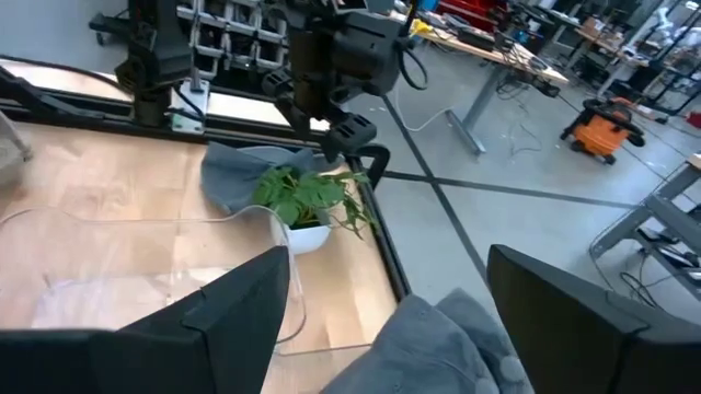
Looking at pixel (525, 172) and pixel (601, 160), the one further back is pixel (601, 160).
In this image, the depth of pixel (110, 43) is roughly 2.34 m.
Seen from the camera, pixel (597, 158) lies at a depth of 3.96 m.
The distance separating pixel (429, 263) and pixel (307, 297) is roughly 1.48 m.
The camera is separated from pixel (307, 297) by 0.47 m.
